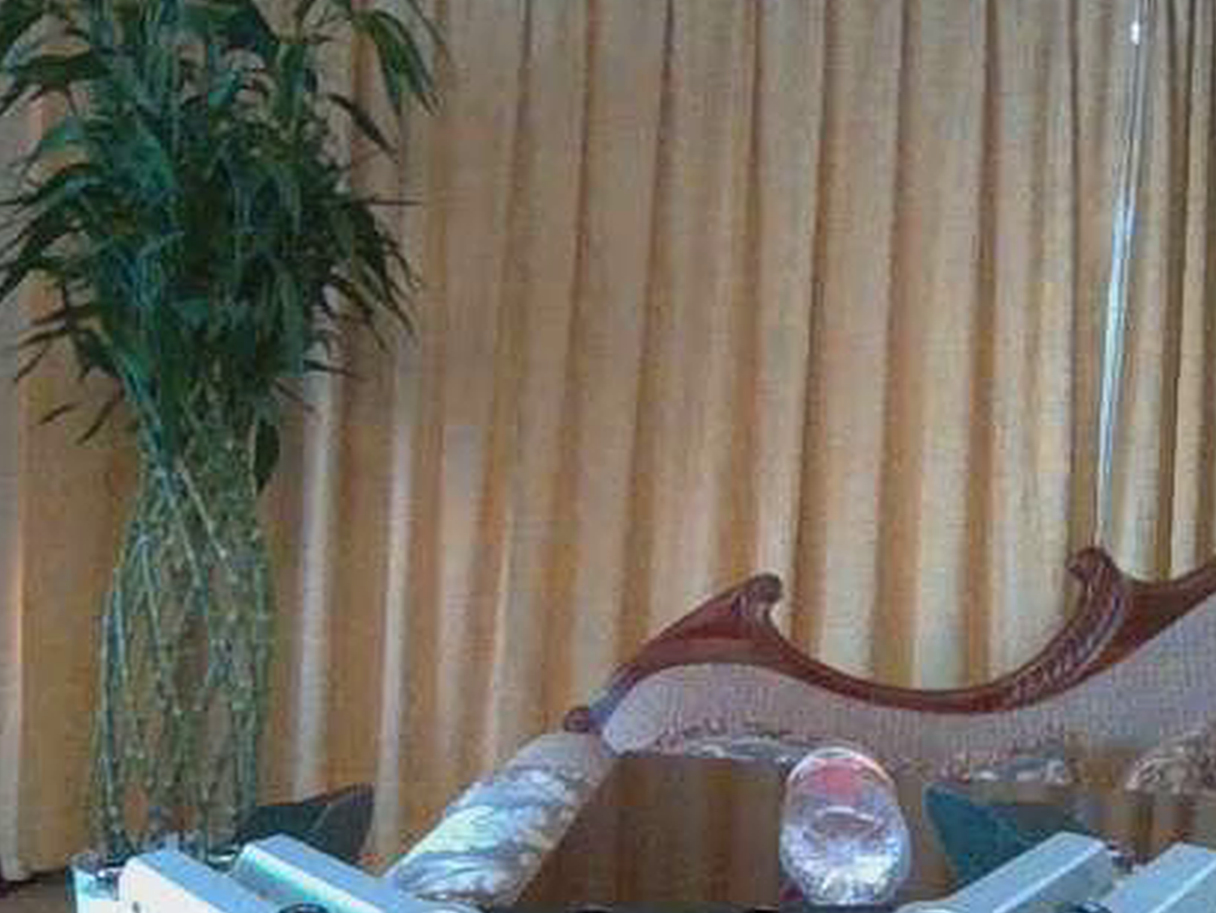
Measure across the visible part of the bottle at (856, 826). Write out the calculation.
True span ≈ 6.4 cm
Edges: (780, 826), (908, 826)
Apparent span = 908 - 780 = 128 px
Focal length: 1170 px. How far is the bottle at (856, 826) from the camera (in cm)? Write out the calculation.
Depth = focal length × true span / apparent span = 1170 × 6.4 / 128 = 58.5 cm
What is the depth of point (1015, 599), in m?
2.50
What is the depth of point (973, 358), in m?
2.53
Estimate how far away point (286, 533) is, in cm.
271.2
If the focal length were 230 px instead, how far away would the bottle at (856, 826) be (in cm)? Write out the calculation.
Depth = focal length × true span / apparent span = 230 × 6.4 / 128 = 11.5 cm
